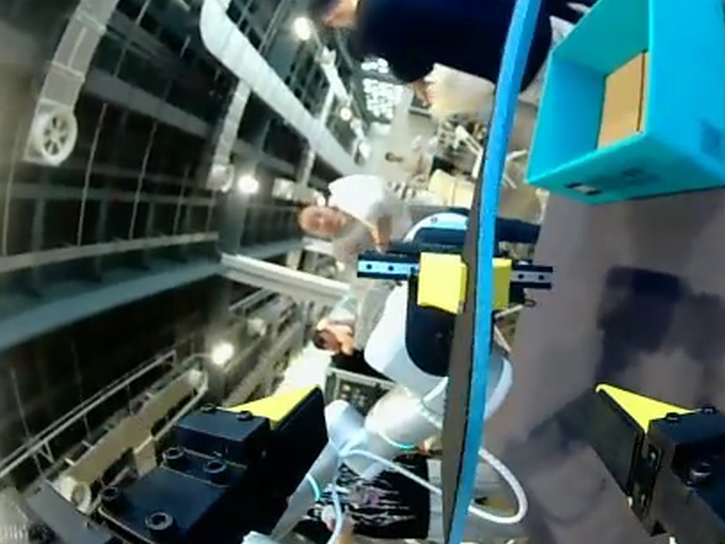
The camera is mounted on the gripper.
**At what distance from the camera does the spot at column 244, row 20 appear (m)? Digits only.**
4.31

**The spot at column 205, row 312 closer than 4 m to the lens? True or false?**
false

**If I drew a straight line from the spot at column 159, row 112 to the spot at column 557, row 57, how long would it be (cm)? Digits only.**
466

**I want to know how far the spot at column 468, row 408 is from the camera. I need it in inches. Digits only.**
4

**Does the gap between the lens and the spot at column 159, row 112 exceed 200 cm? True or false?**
true

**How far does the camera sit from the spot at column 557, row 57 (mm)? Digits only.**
581

